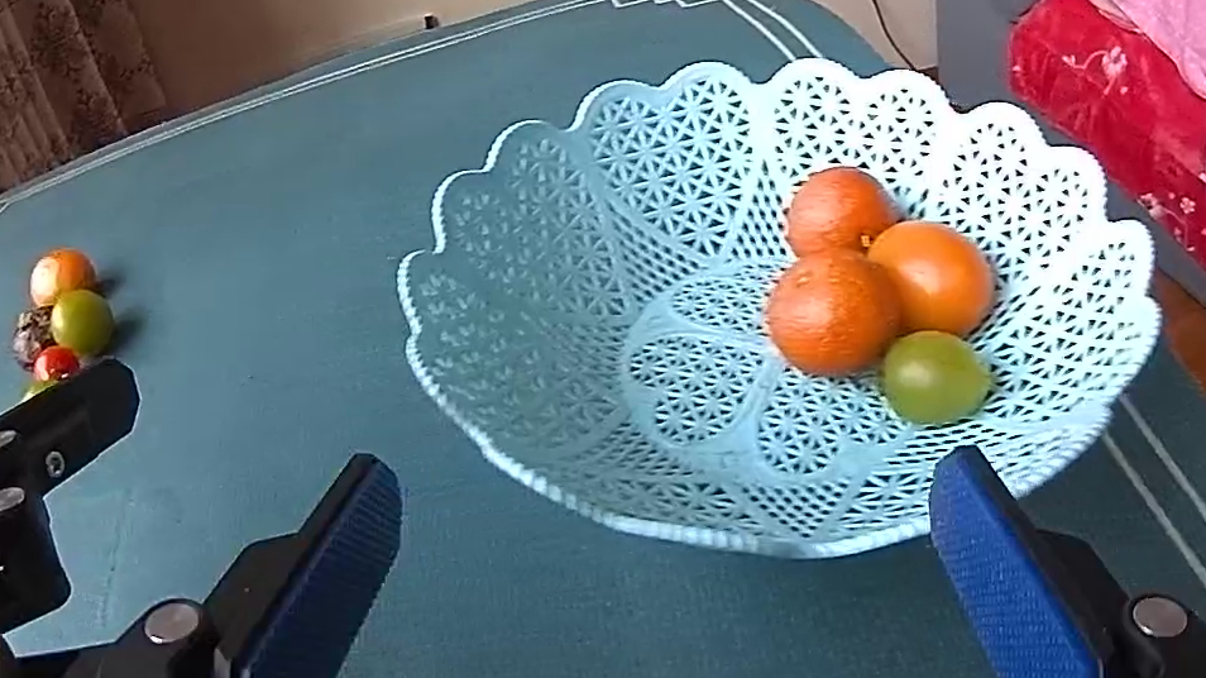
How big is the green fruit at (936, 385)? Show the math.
Real size: about 2.6 cm
Edge pixels: (936, 330), (936, 424)
Size in pixels = 424 - 330 = 94 px
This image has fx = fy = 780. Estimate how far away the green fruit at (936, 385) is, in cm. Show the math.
Distance = focal length * real size / size in pixels = 780 * 2.6 / 94 = 21.6 cm
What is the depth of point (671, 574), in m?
0.195
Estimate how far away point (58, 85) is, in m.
0.917
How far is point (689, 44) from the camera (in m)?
0.457
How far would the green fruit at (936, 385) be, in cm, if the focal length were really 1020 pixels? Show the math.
Distance = focal length * real size / size in pixels = 1020 * 2.6 / 94 = 28.2 cm
